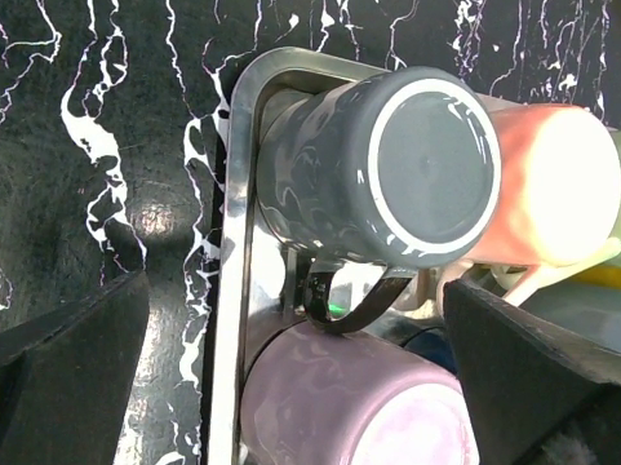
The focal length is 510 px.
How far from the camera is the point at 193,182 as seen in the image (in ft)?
0.801

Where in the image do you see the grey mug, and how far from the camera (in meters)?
(387,165), 0.192 meters

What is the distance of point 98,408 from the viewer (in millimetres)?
111

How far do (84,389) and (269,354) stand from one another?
16.0 centimetres

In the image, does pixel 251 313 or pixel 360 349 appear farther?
pixel 251 313

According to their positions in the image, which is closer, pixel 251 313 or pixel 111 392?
pixel 111 392

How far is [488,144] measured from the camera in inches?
8.53

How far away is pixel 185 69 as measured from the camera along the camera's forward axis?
23.9cm

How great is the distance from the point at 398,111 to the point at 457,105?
0.031 meters

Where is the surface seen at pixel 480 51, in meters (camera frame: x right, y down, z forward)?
(0.114, -0.121, 0.333)

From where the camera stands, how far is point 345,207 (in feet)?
0.643

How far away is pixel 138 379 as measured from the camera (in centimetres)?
23.7

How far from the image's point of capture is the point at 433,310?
1.033 ft

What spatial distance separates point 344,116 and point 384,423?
0.121m

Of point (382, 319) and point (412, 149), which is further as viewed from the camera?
point (382, 319)

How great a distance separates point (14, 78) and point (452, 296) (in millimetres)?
193

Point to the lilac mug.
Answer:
(362, 424)

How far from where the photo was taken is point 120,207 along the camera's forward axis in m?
0.228

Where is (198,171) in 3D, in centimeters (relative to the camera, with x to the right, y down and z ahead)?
(-5.5, -3.0, 24.5)
